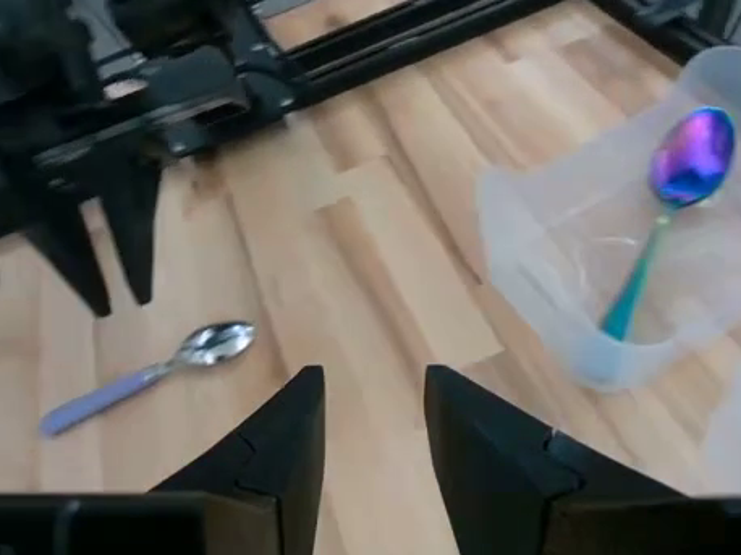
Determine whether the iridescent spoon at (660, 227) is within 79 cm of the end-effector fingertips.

yes

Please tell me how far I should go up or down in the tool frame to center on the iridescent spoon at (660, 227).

down by 2.5 cm

